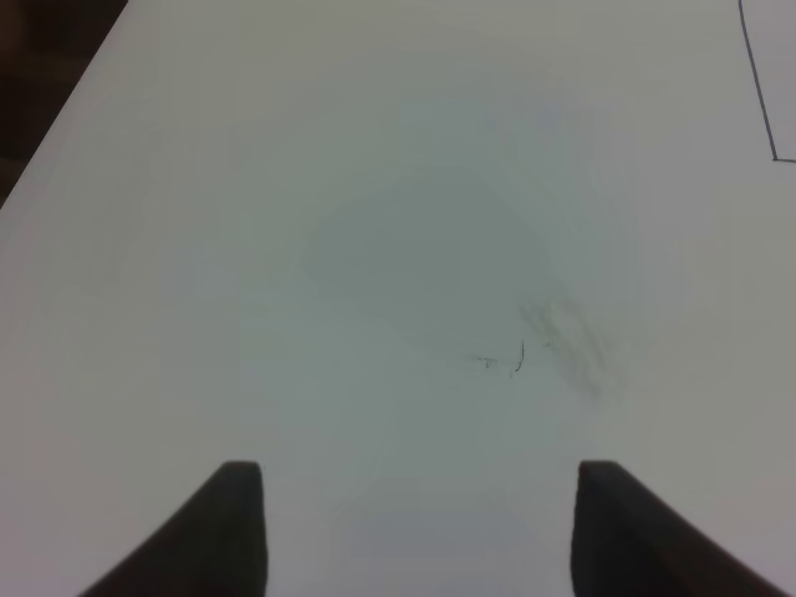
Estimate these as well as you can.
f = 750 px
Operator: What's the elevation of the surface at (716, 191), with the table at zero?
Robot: 0.000 meters
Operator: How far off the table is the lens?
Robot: 0.346 meters
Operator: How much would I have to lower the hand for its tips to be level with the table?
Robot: 0.225 meters
